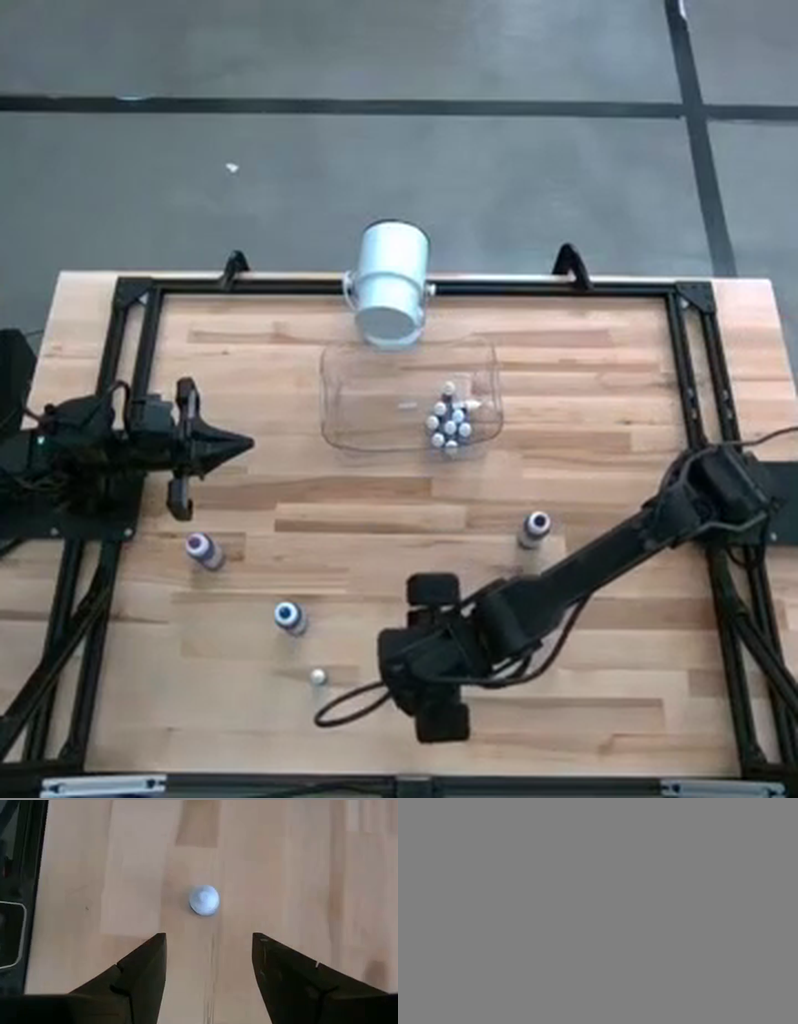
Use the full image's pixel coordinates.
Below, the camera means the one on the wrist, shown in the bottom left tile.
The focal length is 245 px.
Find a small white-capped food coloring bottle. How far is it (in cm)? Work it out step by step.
Location: (205, 900)
Edge pixels: (188, 900), (219, 900)
Size in the image = 219 - 188 = 31 px
Actual size: about 2.0 cm
Depth = focal length * actual size / size in the image = 245 * 2.0 / 31 = 15.8 cm
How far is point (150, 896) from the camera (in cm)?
17.9
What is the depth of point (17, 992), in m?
0.174
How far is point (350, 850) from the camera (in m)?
0.178
